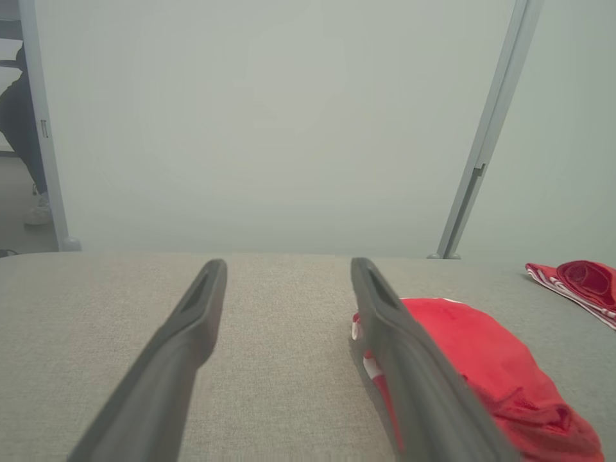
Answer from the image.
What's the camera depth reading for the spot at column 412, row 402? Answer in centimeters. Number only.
6.2
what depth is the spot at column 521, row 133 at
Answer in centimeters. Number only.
83.5
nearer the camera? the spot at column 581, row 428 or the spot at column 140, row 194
spot at column 581, row 428
